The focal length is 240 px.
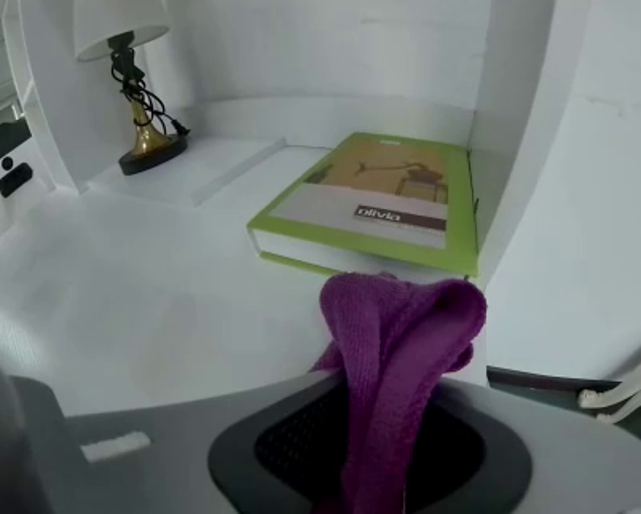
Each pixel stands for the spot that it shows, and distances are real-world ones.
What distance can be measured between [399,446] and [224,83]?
53.3 cm

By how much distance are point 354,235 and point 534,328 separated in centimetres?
62.4

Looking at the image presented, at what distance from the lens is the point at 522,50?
0.071 m

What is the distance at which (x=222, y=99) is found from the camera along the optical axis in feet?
1.335

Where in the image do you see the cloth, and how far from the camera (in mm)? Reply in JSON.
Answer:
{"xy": [389, 379], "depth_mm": 79}

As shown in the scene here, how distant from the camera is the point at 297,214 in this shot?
0.182 meters

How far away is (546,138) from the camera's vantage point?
69mm

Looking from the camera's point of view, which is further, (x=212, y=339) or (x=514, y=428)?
(x=212, y=339)

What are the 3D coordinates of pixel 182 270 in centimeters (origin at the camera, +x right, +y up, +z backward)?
(-11.9, -1.2, -20.3)

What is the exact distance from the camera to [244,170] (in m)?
0.329

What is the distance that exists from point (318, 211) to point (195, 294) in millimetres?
112

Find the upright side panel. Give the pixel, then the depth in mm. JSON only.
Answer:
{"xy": [525, 59], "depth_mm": 68}

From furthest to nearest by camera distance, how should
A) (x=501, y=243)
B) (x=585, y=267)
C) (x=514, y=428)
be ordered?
(x=585, y=267) > (x=501, y=243) > (x=514, y=428)

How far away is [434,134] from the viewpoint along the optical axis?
27.5 cm

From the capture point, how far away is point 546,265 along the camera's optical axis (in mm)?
337

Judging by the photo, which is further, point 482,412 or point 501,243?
point 501,243

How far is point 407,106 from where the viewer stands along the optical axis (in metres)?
0.271

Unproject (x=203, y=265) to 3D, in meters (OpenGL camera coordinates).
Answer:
(-0.099, -0.007, -0.203)

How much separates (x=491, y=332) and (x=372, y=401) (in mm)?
640
